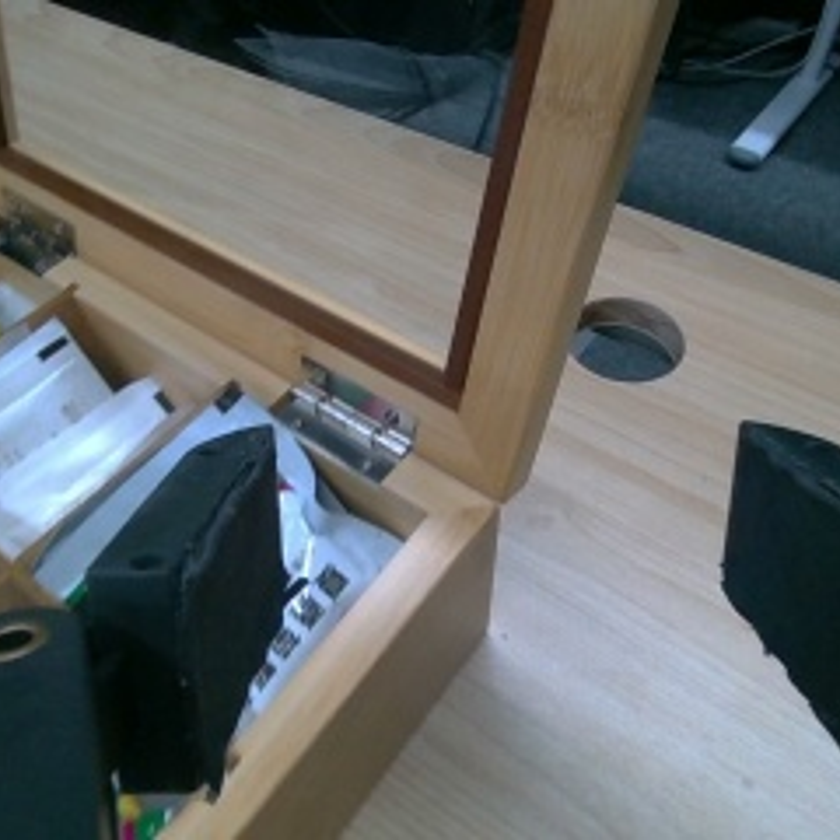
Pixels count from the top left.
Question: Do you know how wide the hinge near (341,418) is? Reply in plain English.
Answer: 1.8 centimetres wide.

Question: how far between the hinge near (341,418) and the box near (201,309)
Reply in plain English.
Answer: roughly 5.7 centimetres

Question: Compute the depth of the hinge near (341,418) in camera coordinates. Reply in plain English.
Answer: 19.9 centimetres.

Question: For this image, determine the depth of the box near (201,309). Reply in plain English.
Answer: It's 22.0 centimetres away.

